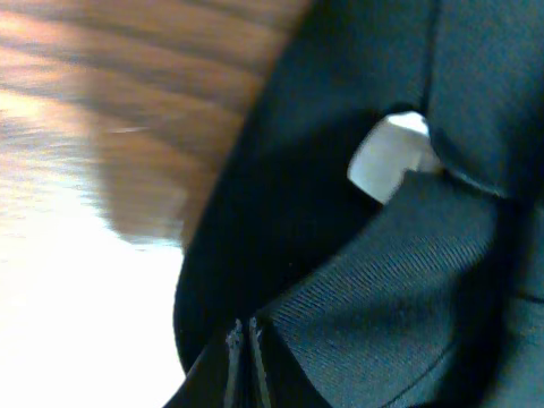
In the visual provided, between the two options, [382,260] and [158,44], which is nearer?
[158,44]

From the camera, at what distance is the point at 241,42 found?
0.342 ft

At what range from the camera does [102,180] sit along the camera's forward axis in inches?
4.29

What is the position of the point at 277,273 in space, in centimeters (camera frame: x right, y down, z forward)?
(0.1, 2.3, 12.4)

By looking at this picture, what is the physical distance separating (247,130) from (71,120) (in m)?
0.051

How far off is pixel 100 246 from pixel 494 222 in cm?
13.7

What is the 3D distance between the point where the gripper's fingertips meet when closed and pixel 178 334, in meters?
0.043

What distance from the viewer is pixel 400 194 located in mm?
126

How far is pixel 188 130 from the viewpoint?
109 millimetres

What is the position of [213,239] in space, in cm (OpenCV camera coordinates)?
(-1.9, 1.2, 11.8)

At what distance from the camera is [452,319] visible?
13.9cm

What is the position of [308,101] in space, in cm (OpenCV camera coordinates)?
(1.1, -3.1, 11.1)

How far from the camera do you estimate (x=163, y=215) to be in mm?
116

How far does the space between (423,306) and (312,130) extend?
0.243ft

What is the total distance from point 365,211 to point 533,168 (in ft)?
0.206

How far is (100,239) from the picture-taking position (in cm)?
11.5

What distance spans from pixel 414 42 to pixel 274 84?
0.144 feet

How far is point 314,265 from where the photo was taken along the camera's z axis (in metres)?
0.125

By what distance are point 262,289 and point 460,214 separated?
0.073m

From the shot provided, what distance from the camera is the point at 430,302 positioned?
0.134 m

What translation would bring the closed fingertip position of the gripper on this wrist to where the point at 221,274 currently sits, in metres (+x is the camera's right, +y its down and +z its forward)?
(-0.009, -0.010, 0.026)

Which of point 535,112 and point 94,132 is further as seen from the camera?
point 535,112

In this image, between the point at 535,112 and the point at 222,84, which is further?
the point at 535,112

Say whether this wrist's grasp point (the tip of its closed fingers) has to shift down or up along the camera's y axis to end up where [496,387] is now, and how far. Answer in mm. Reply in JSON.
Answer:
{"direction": "down", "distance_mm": 42}

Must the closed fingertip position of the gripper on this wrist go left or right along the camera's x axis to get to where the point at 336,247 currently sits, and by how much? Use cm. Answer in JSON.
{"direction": "right", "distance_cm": 2.9}
